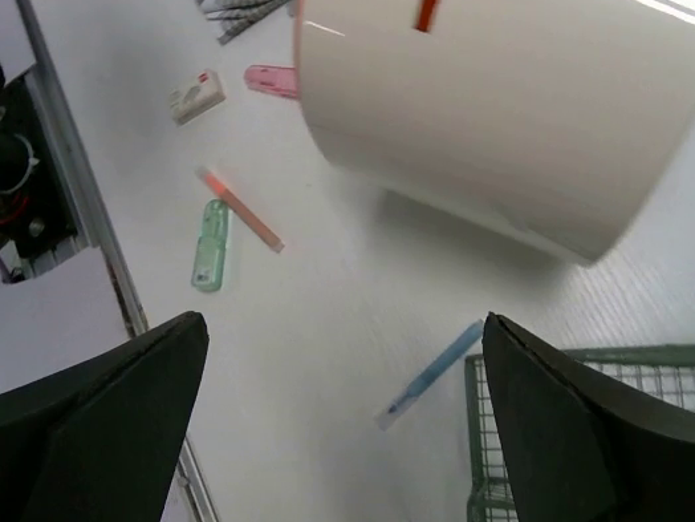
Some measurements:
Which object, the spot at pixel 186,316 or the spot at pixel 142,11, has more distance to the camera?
The spot at pixel 142,11.
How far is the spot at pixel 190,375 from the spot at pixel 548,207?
I get 17.3 centimeters.
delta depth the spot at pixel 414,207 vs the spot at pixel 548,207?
Close to 20.9 centimeters.
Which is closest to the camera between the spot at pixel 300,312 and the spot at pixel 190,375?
I'd say the spot at pixel 190,375.
